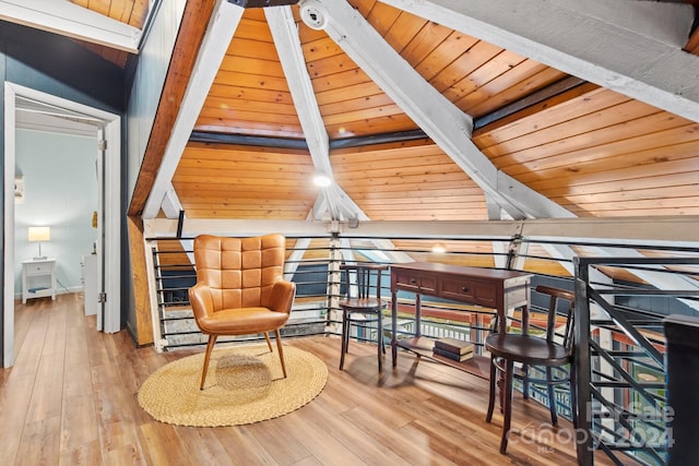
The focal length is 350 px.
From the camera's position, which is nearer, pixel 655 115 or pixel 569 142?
pixel 655 115

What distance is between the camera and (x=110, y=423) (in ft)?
6.00

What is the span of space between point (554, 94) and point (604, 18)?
2.85ft

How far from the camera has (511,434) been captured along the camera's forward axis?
1.76m

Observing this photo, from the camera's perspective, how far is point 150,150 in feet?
7.87

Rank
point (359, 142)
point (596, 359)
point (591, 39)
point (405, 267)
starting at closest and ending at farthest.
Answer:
1. point (591, 39)
2. point (405, 267)
3. point (359, 142)
4. point (596, 359)

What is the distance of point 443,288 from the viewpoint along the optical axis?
2189mm

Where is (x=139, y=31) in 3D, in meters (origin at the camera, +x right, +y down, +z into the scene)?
(-1.60, -1.54, 2.64)

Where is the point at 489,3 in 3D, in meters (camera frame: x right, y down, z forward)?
(0.43, -0.70, 1.06)

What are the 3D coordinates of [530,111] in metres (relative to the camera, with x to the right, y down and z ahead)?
(1.02, -0.68, 1.95)

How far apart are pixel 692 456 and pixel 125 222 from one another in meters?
3.99

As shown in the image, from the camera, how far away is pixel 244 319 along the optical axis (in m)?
2.22

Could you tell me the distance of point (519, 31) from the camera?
1.07m

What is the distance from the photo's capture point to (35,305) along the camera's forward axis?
4.62 meters

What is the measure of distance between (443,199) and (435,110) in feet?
3.89

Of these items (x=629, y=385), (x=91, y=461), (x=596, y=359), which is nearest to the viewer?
(x=629, y=385)

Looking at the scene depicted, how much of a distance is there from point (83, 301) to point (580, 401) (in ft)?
19.0

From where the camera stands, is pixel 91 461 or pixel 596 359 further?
pixel 596 359

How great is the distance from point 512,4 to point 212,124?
2.50 m

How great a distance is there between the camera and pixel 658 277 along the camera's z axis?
286 cm

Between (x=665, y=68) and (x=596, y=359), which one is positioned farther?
(x=596, y=359)

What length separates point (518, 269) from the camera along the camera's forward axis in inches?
108

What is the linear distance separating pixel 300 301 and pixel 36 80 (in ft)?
13.1
